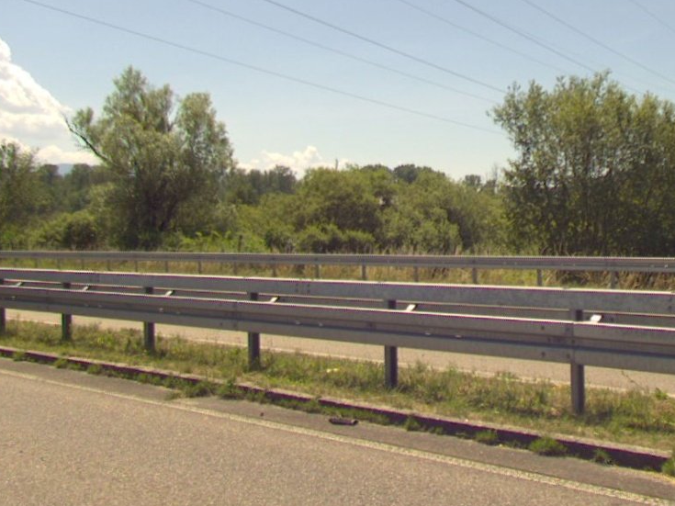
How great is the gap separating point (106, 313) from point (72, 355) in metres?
0.64

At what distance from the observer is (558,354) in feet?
22.0

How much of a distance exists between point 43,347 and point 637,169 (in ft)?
71.6

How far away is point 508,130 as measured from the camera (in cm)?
3203

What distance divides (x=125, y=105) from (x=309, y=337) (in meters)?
49.5

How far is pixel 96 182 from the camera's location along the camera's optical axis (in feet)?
197

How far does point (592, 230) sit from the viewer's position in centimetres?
3190

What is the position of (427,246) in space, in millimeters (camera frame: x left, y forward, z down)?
(-4493, 44898, -334)

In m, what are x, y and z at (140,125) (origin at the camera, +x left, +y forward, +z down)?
(11.31, 54.28, -7.26)

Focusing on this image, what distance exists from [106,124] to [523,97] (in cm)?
3241

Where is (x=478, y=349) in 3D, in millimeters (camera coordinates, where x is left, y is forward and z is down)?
(-1124, 7235, 742)

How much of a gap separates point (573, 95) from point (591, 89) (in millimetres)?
1971

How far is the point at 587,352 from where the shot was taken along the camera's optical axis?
6651 millimetres

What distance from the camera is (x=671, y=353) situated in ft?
20.1

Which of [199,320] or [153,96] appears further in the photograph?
[153,96]

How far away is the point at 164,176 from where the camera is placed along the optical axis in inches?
2118

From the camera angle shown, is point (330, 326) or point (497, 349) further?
point (330, 326)

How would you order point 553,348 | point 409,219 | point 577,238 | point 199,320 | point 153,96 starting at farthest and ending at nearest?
point 153,96, point 409,219, point 577,238, point 199,320, point 553,348

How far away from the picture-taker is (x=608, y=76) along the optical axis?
103 feet

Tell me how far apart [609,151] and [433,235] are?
16.1 meters

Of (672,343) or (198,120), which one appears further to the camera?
(198,120)

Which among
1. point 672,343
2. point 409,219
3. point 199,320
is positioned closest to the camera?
point 672,343

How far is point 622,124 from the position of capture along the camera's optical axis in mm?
29800
